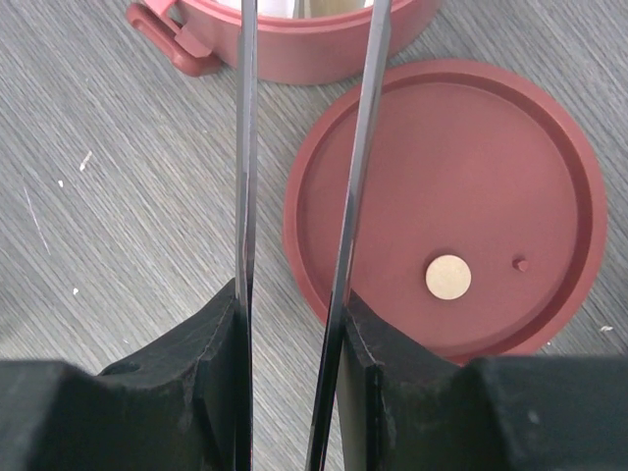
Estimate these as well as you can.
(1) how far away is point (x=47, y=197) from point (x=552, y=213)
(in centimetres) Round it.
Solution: roughly 25 centimetres
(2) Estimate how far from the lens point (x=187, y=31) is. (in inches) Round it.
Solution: It's about 6 inches away.
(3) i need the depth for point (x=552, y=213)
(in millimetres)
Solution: Close to 203 millimetres.
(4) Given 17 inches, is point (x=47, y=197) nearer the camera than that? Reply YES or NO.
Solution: YES.
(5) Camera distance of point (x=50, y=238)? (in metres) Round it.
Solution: Depth: 0.21 metres.
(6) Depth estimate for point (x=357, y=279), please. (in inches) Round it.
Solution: It's roughly 8 inches from the lens.
